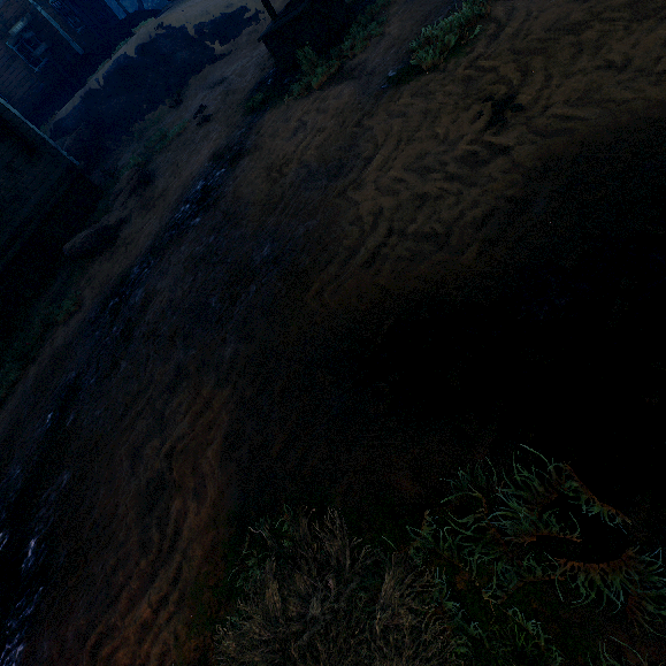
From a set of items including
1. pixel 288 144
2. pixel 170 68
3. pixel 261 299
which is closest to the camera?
pixel 261 299

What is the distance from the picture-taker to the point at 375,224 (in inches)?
135

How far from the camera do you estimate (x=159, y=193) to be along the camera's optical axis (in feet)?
27.7

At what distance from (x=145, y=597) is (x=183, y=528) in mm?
485

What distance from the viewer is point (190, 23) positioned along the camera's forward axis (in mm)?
14218

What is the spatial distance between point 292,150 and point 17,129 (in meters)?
10.5

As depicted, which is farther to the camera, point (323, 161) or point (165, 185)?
point (165, 185)

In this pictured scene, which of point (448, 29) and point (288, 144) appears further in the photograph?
point (288, 144)

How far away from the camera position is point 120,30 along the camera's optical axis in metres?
20.6

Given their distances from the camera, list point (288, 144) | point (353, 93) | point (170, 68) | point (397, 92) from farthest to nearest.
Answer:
point (170, 68)
point (288, 144)
point (353, 93)
point (397, 92)

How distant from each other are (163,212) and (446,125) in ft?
20.1

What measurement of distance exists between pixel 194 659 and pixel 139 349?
358cm

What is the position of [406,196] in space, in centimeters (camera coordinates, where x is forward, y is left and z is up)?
(338, -68, 127)

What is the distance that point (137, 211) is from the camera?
28.7 feet

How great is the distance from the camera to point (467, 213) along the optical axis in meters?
2.87

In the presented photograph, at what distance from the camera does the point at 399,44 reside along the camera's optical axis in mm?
5348

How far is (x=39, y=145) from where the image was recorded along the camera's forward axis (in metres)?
10.9

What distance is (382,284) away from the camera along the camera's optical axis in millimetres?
2958

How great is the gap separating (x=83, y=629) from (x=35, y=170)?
12.6m

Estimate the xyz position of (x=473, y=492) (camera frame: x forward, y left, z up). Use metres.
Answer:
(1.89, -0.70, -0.80)

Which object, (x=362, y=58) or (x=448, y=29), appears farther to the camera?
(x=362, y=58)

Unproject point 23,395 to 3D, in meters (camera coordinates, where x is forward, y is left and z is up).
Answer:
(6.25, 5.32, -1.06)

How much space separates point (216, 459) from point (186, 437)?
0.56 metres
